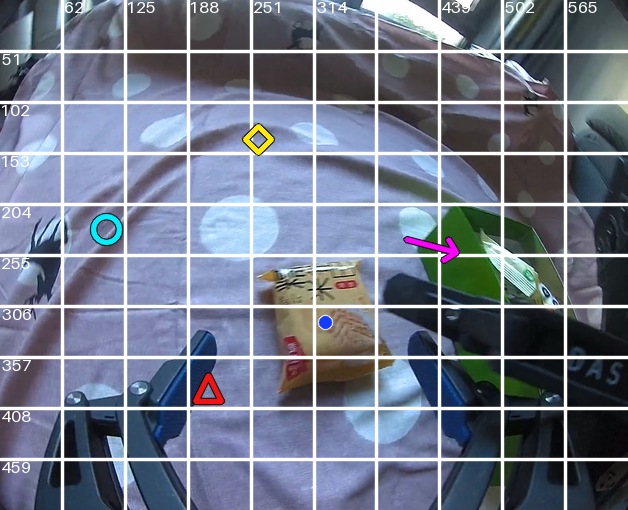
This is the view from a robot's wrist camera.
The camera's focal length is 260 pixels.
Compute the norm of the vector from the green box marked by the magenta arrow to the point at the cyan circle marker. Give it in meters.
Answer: 0.302
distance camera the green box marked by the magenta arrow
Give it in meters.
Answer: 0.213
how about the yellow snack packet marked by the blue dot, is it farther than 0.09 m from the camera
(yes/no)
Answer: yes
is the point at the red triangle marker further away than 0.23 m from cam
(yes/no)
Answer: no
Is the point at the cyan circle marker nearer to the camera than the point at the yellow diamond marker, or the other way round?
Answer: point at the cyan circle marker
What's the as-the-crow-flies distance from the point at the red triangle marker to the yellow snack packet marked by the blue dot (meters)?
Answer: 0.084
